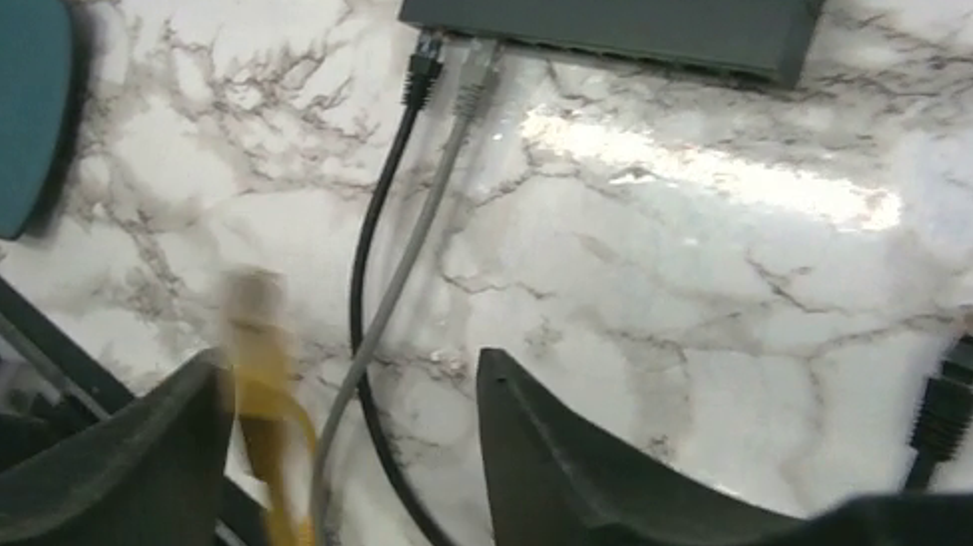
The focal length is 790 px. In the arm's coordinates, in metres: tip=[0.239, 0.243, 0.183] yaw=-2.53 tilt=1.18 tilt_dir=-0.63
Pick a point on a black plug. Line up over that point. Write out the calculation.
Black plug: at (952, 399)
Spot straight below the gripper: (659, 387)
Gap right in the image ≈ 0.085 m
Gap up in the image ≈ -0.007 m
Image right, in the arm's axes = (cos(yaw), sin(yaw)) = (cos(-2.53), sin(-2.53)) = (-0.819, -0.574)
Image up, in the arm's axes = (-sin(yaw), cos(yaw)) = (0.574, -0.819)
Move = gap right × image right + gap up × image up = 0.085 × (-0.819, -0.574) + (-0.007) × (0.574, -0.819) = (-0.074, -0.043) m
New position = tip + move = (0.239, 0.243) + (-0.074, -0.043) = (0.165, 0.200) m
Distance to move = √((-0.074)² + (-0.043)²) = 0.086 m
Lined up before moving (within 0.02 m)? 0.086 ≥ 0.02, so no
